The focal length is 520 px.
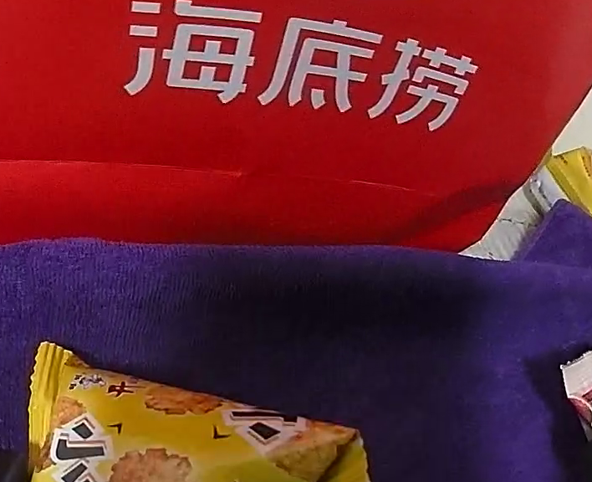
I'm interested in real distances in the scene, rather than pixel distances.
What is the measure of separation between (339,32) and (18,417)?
0.425 ft

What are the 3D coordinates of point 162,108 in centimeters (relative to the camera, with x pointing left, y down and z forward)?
(3.2, -3.4, 12.4)

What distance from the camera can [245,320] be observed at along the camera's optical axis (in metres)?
0.150

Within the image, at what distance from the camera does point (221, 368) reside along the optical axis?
14.7 cm

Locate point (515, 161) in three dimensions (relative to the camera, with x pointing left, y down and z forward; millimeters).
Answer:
(-83, -32, 178)

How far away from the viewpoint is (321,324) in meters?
0.162

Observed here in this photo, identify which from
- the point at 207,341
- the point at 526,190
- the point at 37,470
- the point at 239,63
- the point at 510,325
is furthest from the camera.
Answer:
the point at 526,190

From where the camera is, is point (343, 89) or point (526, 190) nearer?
point (343, 89)

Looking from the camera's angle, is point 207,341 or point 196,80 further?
point 207,341

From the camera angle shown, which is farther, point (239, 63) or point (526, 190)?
point (526, 190)

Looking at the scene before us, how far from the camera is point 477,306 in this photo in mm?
190

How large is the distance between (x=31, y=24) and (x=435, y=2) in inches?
3.76

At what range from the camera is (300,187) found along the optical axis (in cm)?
15.8

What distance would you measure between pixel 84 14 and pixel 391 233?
127 millimetres

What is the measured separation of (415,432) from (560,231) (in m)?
0.150

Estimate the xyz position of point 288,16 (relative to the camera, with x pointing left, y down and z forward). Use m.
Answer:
(-0.001, -0.052, 0.113)

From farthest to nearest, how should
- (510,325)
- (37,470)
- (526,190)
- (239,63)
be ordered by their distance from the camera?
(526,190), (510,325), (239,63), (37,470)

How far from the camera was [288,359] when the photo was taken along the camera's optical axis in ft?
0.519

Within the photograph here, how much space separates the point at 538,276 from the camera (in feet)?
0.670

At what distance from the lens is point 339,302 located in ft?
0.536

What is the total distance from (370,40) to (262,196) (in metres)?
0.059

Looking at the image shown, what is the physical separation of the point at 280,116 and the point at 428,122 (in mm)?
47

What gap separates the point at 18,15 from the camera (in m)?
0.093
